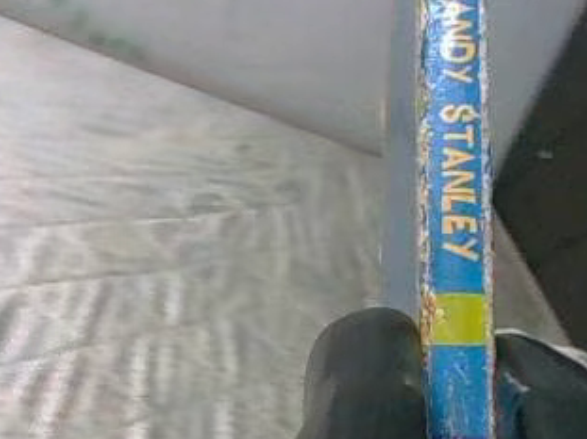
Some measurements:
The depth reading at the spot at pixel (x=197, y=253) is 90.5 centimeters.
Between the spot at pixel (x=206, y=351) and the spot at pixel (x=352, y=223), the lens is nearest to the spot at pixel (x=206, y=351).
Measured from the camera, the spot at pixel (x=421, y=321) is 8.2 centimeters away.
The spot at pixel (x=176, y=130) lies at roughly 119.0 centimeters from the camera.
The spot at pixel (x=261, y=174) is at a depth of 116.6 centimeters.
